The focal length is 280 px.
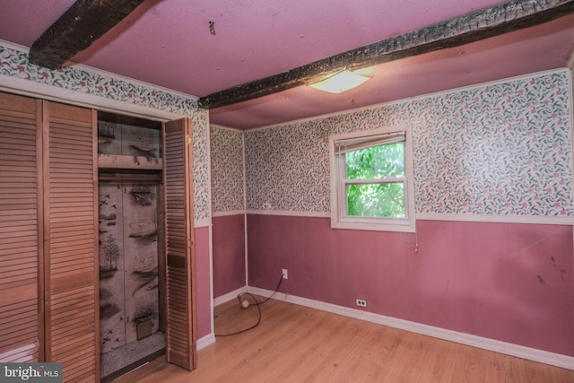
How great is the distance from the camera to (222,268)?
3668 millimetres

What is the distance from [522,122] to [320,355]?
2.55 meters

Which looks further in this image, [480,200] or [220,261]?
[220,261]

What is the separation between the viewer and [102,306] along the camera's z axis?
2.39 metres

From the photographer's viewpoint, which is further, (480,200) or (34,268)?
(480,200)

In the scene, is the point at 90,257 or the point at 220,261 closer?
the point at 90,257

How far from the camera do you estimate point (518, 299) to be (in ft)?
7.52

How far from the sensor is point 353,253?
310 cm

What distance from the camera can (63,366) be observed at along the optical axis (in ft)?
5.76

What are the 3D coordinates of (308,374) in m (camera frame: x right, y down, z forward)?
(0.17, 1.42, 2.17)

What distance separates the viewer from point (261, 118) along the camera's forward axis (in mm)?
3395

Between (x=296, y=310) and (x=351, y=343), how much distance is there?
90cm

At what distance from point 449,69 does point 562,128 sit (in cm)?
99

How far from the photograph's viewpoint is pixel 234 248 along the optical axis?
151 inches

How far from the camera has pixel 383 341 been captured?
2.59 meters

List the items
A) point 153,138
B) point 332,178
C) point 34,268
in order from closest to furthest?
point 34,268 < point 153,138 < point 332,178

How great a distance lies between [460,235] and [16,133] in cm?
333

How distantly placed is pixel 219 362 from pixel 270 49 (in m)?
2.44

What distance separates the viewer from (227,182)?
377cm

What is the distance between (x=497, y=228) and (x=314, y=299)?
2.04 meters

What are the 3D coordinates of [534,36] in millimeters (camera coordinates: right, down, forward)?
(1459, -913, 1646)

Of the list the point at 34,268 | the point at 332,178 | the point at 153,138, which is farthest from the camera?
the point at 332,178

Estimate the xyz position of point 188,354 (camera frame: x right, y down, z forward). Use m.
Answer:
(-0.78, 1.30, 2.23)
